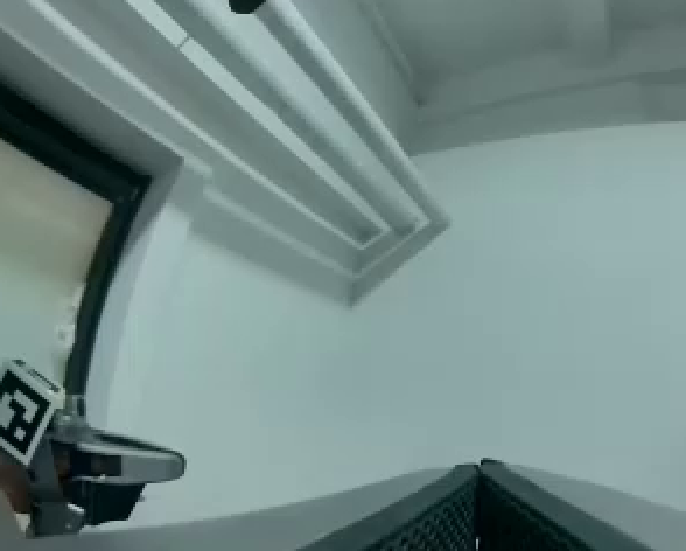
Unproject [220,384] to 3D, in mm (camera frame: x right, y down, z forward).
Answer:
(-451, 377, 1307)

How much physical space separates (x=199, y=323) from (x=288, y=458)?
0.685 meters

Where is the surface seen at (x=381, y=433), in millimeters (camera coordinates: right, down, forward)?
(139, 698, 1513)

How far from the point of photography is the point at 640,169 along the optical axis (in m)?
1.146

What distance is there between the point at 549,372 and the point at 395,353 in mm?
702

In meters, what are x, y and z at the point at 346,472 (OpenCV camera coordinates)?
(-0.032, 0.899, 1.555)

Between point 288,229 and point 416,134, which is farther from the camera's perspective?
point 416,134

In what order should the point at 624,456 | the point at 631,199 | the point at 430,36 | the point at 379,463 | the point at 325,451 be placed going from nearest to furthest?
the point at 624,456 → the point at 631,199 → the point at 379,463 → the point at 325,451 → the point at 430,36

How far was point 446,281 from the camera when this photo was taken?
1567mm

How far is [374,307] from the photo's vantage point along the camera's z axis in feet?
5.812

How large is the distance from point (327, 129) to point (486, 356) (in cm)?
107.8

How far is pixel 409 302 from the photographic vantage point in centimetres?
165.3

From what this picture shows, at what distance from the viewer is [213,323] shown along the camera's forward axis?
1.314m

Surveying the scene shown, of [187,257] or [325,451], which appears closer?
[187,257]

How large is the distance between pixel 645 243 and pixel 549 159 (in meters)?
0.639

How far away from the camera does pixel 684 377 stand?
81.2 cm

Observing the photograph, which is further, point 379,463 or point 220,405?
point 379,463

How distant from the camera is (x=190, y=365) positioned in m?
1.227

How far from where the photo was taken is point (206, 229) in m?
1.315

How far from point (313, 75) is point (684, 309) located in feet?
5.013

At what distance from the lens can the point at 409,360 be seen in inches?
60.97

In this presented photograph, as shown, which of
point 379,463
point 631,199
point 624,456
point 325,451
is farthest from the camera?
point 325,451

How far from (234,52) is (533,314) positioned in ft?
4.550
